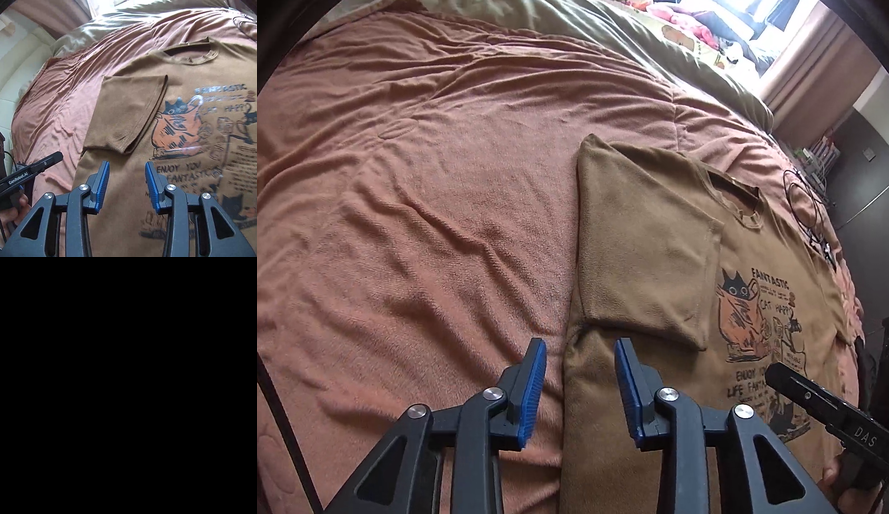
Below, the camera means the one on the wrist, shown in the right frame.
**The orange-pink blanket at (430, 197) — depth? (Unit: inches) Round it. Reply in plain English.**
From the viewpoint of this photo, the orange-pink blanket at (430, 197) is 8 in away.

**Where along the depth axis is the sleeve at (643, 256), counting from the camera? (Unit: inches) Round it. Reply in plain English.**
From where the picture was taken, the sleeve at (643, 256) is about 9 in away.

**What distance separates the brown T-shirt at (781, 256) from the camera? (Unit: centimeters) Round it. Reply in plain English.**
The brown T-shirt at (781, 256) has a depth from the camera of 33 cm.

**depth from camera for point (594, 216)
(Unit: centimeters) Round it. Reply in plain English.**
The camera is separated from point (594, 216) by 23 cm.

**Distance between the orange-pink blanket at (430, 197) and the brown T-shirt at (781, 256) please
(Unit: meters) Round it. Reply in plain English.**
Taking depth into account, the orange-pink blanket at (430, 197) and the brown T-shirt at (781, 256) are 0.50 m apart.

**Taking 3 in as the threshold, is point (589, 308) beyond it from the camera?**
yes

